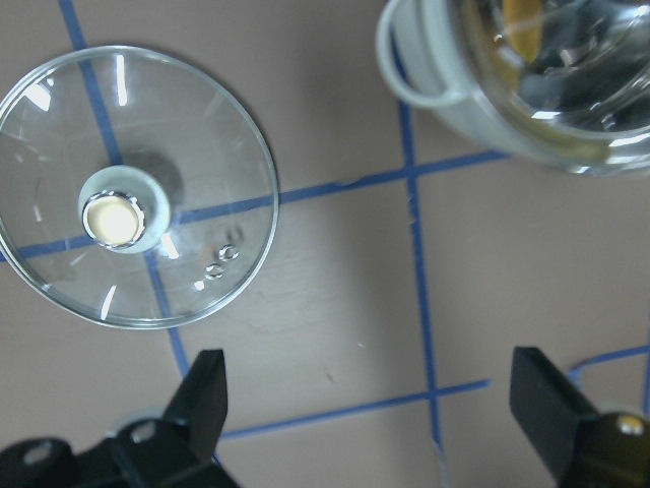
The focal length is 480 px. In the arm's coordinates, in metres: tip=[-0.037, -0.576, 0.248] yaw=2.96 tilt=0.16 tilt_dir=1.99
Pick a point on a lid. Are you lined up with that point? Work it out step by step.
Lid: at (138, 185)
Going straight down, the gripper lands at: (325, 187)
Offset right in the picture ≈ -0.139 m
Offset up in the picture ≈ 0.017 m
Picture right, in the arm's axes = (cos(yaw), sin(yaw)) = (cos(2.96), sin(2.96)) = (-0.984, 0.181)
Picture up, in the arm's axes = (-sin(yaw), cos(yaw)) = (-0.181, -0.984)
Move = offset right × picture right + offset up × picture up = -0.139 × (-0.984, 0.181) + 0.017 × (-0.181, -0.984) = (0.134, -0.042) m
Target = tip + move = (-0.037, -0.576) + (0.134, -0.042) = (0.097, -0.618) m
Distance to move = √(0.134² + (-0.042)²) = 0.140 m
Lined up (within 0.02 m)? 0.140 ≥ 0.02, so no
